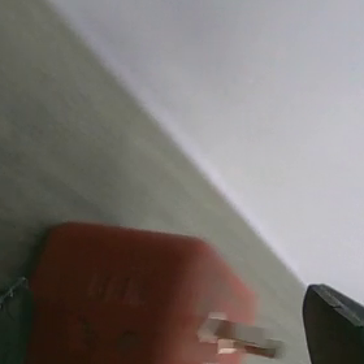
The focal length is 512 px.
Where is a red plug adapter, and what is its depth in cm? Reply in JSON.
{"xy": [137, 333], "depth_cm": 13.5}
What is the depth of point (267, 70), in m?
0.165
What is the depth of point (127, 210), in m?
0.205
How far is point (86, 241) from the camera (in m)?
0.157
